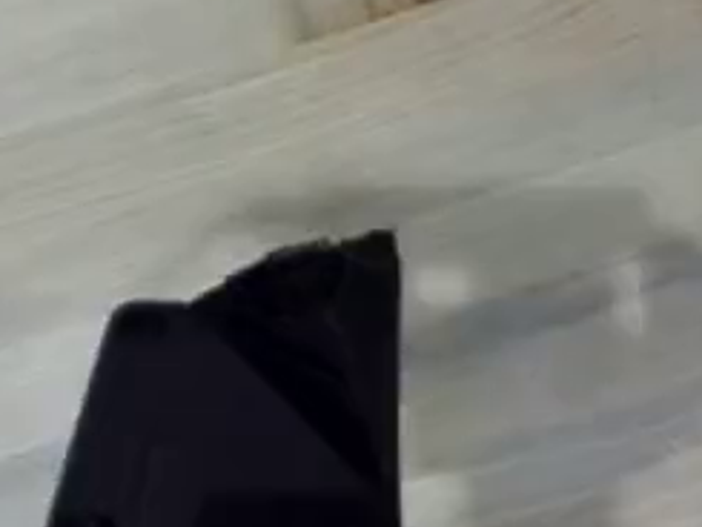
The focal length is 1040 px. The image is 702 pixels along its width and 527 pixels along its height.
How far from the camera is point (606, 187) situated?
469 millimetres

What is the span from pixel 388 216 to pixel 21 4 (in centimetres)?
19.5

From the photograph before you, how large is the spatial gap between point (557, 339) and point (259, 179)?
153 millimetres

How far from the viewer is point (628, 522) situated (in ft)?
1.542

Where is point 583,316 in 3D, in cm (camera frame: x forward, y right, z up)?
(47.0, 10.5, -2.4)

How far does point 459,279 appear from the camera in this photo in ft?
1.549

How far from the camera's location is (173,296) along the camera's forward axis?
18.88 inches

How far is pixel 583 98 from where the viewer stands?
46.9 centimetres

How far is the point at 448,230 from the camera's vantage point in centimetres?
47.2

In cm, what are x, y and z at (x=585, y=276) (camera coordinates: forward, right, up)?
(47.0, 10.7, -0.6)

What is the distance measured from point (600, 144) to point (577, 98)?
0.077 feet

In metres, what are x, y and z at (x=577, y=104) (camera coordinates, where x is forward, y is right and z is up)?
(0.469, 0.104, 0.073)

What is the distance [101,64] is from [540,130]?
8.00 inches

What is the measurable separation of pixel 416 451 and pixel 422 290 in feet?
0.234

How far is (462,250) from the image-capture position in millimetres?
472

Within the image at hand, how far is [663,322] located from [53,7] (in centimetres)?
31.4

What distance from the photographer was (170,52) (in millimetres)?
478

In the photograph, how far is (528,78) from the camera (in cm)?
47.0
